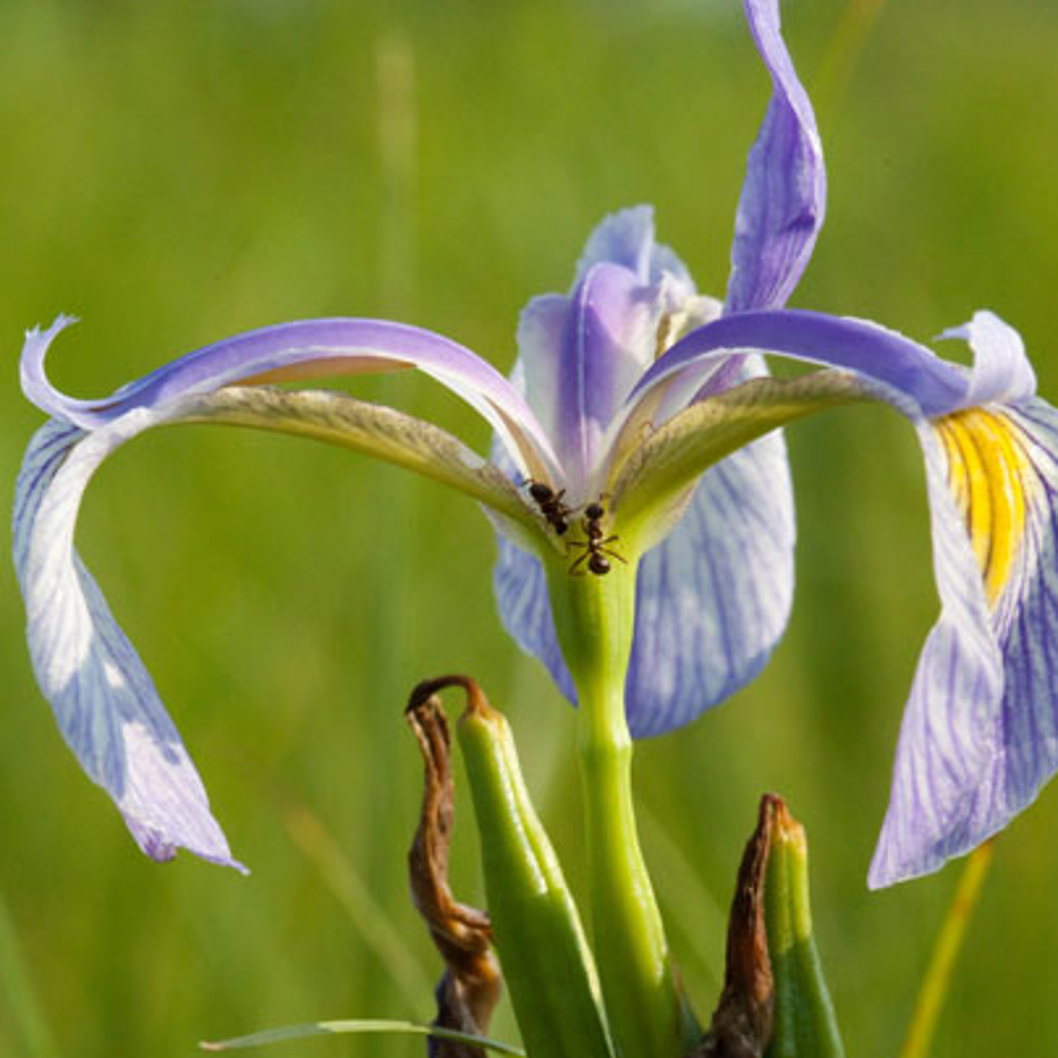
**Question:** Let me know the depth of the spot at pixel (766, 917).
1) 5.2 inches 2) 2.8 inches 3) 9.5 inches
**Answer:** 3

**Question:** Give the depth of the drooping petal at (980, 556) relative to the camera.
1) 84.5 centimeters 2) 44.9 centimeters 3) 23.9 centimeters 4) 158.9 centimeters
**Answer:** 3

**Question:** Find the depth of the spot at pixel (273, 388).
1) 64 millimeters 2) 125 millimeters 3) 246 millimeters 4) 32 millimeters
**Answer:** 3

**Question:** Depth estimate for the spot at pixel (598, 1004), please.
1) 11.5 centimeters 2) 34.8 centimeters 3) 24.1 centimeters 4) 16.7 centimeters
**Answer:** 3

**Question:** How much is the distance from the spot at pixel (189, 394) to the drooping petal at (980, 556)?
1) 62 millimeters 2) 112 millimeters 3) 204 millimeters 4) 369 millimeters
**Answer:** 1

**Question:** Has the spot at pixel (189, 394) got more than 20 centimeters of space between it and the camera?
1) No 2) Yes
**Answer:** 2

